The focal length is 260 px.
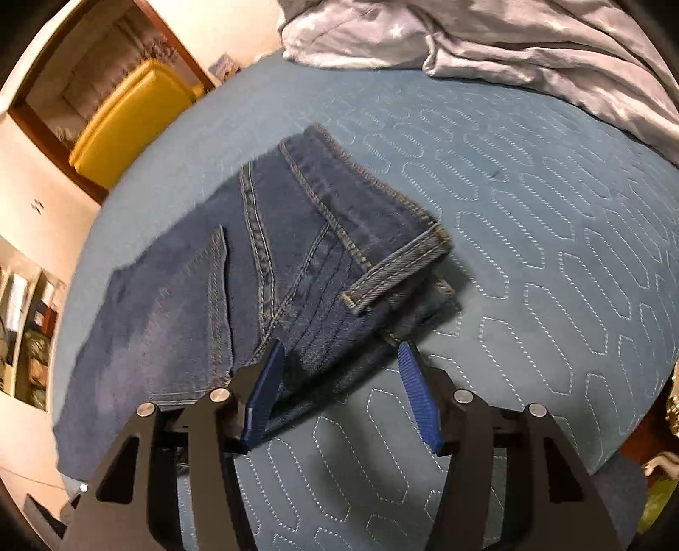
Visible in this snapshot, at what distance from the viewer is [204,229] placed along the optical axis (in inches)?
8.72

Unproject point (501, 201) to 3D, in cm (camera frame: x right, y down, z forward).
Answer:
(11.4, -5.7, 15.3)

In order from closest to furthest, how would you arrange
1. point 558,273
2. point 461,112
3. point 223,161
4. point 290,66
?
point 558,273 < point 461,112 < point 223,161 < point 290,66

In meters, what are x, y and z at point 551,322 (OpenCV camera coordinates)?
(0.118, 0.023, 0.110)

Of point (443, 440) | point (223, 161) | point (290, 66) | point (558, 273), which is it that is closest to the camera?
point (443, 440)

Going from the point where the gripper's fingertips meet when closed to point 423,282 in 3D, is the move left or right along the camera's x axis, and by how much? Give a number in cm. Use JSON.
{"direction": "right", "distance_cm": 4.1}

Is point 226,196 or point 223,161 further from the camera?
point 223,161

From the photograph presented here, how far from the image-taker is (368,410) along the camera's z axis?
13.0cm

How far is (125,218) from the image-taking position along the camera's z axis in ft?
1.669

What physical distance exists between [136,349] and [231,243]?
167 mm

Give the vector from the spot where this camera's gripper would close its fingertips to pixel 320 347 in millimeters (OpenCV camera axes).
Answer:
(-11, -3, 1)

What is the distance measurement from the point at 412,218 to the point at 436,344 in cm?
6.9

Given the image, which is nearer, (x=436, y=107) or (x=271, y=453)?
(x=271, y=453)

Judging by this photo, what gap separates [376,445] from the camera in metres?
0.119

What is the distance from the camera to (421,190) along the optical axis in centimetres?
18.2

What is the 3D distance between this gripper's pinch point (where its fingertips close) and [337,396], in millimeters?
30

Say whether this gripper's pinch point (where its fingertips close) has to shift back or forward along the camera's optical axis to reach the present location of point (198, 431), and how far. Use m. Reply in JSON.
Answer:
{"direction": "back", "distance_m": 0.070}

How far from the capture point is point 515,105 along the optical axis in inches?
7.49

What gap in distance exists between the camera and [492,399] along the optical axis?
10.8cm

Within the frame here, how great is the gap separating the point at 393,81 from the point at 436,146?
0.636ft

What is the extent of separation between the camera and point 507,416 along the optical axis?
0.217ft

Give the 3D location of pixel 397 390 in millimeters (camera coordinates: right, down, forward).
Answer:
(30, 58, 129)

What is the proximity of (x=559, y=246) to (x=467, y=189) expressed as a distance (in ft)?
0.258

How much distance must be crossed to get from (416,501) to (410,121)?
0.314m

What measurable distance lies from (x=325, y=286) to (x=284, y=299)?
2.7cm

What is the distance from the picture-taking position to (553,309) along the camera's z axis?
112mm
